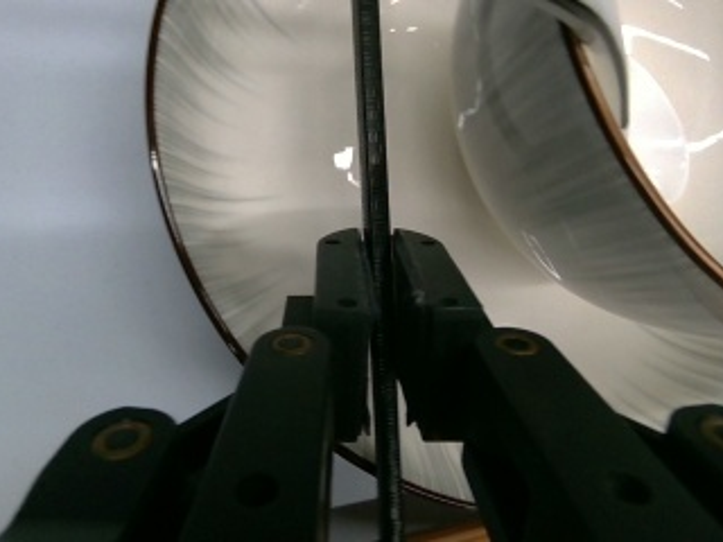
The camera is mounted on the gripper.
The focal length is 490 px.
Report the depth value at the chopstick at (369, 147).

Around 9.3 cm.

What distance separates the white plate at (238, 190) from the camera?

Maybe 11.7 cm.

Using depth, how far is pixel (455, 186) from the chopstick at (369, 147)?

Best guess: 5.3 cm.

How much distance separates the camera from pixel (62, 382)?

Around 10.9 cm.

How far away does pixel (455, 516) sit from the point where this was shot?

I'd estimate 12.2 cm.

